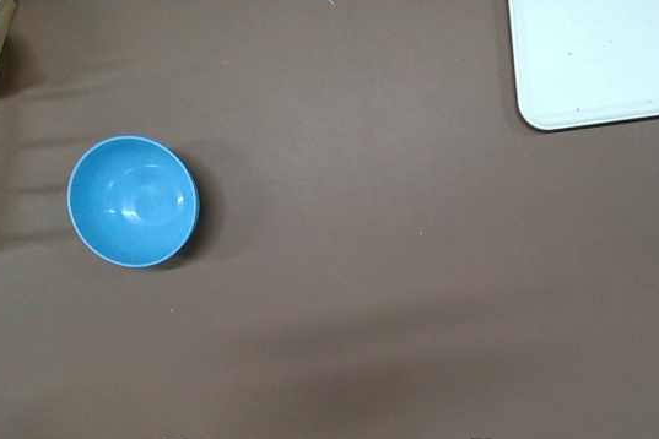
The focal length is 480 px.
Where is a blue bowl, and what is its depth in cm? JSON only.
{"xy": [131, 191], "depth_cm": 52.1}
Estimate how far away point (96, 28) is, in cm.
51.7
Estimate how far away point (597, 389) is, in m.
0.56
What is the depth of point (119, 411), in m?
0.57
